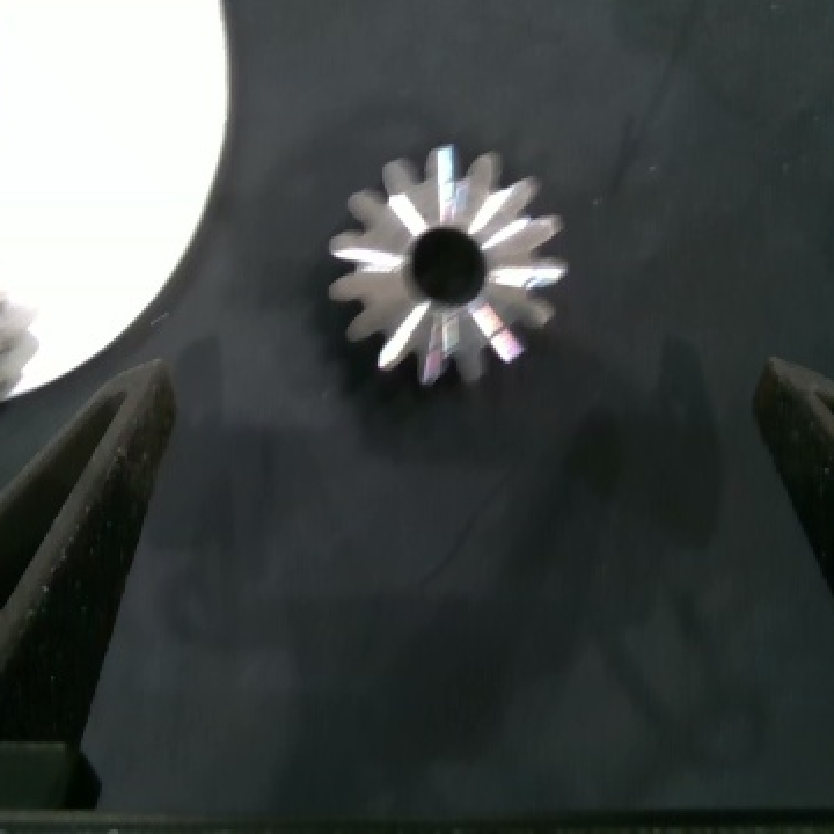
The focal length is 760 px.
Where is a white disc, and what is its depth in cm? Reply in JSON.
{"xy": [68, 209], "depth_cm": 15.2}
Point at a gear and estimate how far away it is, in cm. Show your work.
Pixel: (448, 274)
Edges: (434, 152), (455, 362)
Span in pixels = sqrt((455 - 434)**2 + (362 - 152)**2) = 211 px
Physical span ~ 3.7 cm
Depth = focal length * physical span / span in pixels = 760 * 3.7 / 211 = 13.3 cm
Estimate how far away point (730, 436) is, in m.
0.17
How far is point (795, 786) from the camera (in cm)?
19.3
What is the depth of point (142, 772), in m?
0.19
